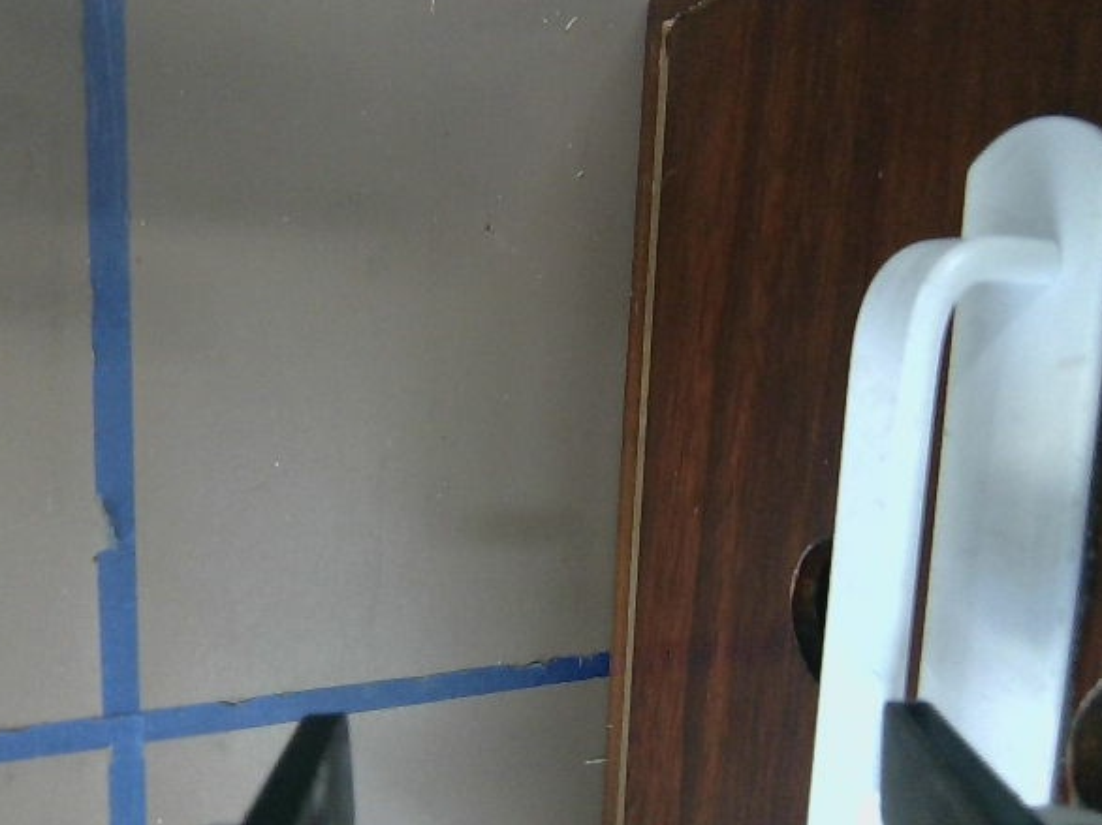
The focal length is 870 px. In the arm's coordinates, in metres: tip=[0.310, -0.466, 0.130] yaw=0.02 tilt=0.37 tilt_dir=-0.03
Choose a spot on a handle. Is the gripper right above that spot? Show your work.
Handle: at (1020, 288)
Going straight down, the gripper lands at: (436, 545)
Gap right in the image ≈ 0.064 m
Gap up in the image ≈ 0.079 m
Image right, in the arm's axes = (cos(yaw), sin(yaw)) = (cos(0.02), sin(0.02)) = (1.000, 0.020)
Image up, in the arm's axes = (-sin(yaw), cos(yaw)) = (-0.020, 1.000)
Move = gap right * image right + gap up * image up = 0.064 * (1.000, 0.020) + 0.079 * (-0.020, 1.000) = (0.062, 0.080) m
Goal = tip + move = (0.310, -0.466) + (0.062, 0.080) = (0.372, -0.386) m
Length of the move = sqrt(0.062^2 + 0.080^2) = 0.101 m
Lined up (within 0.02 m)? 0.101 >= 0.02, so no
